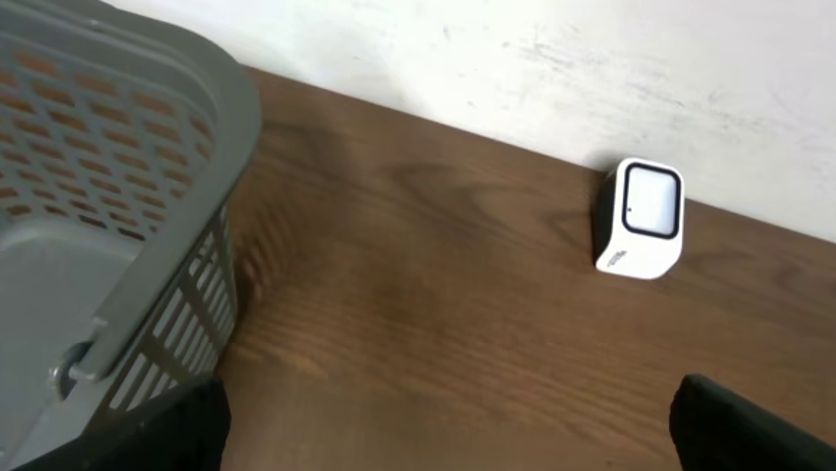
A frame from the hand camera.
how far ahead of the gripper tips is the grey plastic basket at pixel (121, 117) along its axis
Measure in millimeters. 266mm
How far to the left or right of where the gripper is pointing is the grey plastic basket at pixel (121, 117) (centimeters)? 23.5cm to the left
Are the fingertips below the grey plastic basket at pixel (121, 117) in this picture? yes
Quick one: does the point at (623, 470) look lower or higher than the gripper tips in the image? lower
